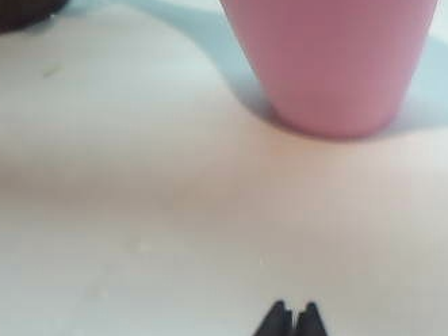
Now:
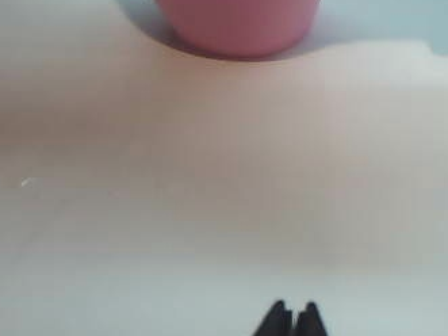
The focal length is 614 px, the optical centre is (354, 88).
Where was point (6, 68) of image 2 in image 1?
[126, 137]
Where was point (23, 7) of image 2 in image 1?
[142, 80]
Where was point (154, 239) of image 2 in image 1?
[251, 310]
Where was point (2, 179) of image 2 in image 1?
[120, 242]
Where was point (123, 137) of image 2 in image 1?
[225, 209]
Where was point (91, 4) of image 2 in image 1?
[200, 80]
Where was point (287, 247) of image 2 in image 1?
[371, 329]
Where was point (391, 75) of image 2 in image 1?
out of view
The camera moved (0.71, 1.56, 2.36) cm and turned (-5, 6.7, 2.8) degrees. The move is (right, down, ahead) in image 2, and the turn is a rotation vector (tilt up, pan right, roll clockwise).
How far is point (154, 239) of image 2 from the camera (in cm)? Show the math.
Match in image 1: (251, 310)
Lens distortion: small
Corrected for the turn = (251, 310) rotated by (5, -6.7, -2.8) degrees = (189, 262)
Disparity in x = 189 − 154 = 35 px
Pixels from centre = 189 − 354 = -165 px
Depth = (focal length × move right − pixels from centre × move ahead) / disparity = (614 × 0.71 − (-165) × 2.36) / 35 = (435.94 − (-389.4)) / 35 = 825.34 / 35 = 23.6 cm
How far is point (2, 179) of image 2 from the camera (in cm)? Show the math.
Match in image 1: (120, 242)
Lens distortion: small
Corrected for the turn = (120, 242) rotated by (5, -6.7, -2.8) degrees = (46, 206)
Disparity in x = 46 − 2 = 44 px
Pixels from centre = 46 − 354 = -308 px
Depth = (focal length × move right − pixels from centre × move ahead) / disparity = (614 × 0.71 − (-308) × 2.36) / 44 = (435.94 − (-726.88)) / 44 = 1162.82 / 44 = 26.4 cm
